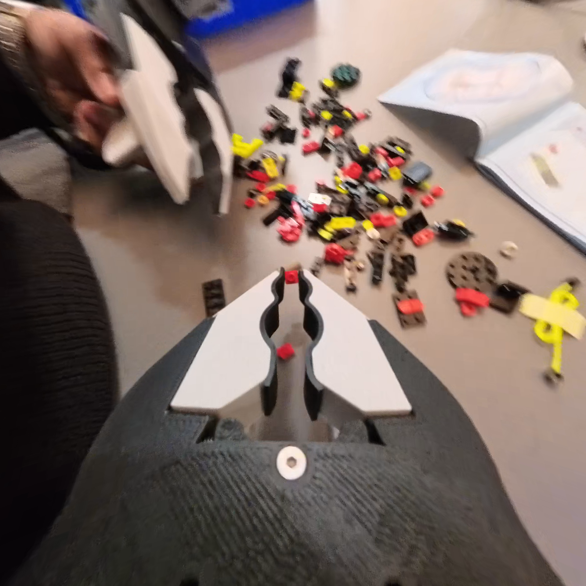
1. From where the camera sits, does the black plate at (215, 296) lie nearer than the small red brick at (291, 277)?
no
2. Check whether the grey desk at (164, 247) lies at a greater depth than the spot at (26, 340).
yes
3. What's the range from the camera to the spot at (147, 139)? Reply in plain English.
Depth: 12.7 cm.
4. What's the camera depth reading for the open instruction booklet at (494, 104)? Reply in plain English.
Close to 19.1 cm.
5. Tell me if the spot at (386, 95) is beyond 50 cm from the camera.
no
